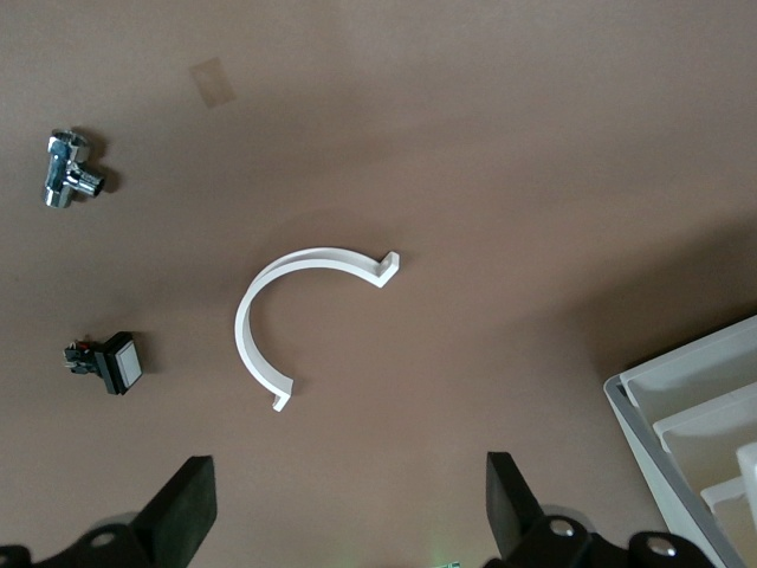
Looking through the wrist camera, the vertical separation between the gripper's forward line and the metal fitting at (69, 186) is 12cm up.
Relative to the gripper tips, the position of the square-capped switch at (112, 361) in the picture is higher.
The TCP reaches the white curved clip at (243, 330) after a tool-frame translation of 11cm left, 0cm up and 25cm forward.
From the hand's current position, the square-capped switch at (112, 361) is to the left.
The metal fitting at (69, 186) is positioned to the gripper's left.
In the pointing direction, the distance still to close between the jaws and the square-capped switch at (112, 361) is 24cm.
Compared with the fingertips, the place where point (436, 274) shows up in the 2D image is higher.
